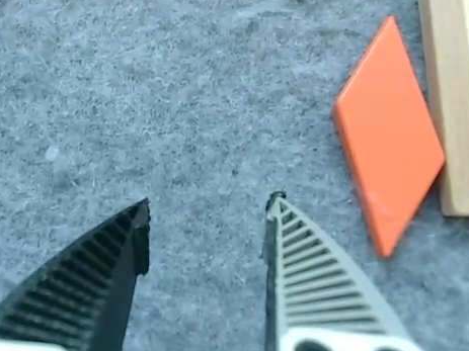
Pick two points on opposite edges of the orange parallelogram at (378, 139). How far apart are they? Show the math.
Real span ≈ 2.6 cm
Opposite edges: (344, 150), (433, 122)
Apparent span = √((433 - 344)² + (150 - 122)²) = 93 px
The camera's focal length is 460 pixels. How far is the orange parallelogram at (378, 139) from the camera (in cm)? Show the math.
Distance = focal length · real span / apparent span = 460 · 2.6 / 93 = 12.9 cm
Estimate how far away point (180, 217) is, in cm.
14.9
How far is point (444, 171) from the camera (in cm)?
13.3
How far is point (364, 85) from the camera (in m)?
0.139
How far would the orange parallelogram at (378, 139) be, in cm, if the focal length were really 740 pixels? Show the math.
Distance = focal length · real span / apparent span = 740 · 2.6 / 93 = 20.7 cm
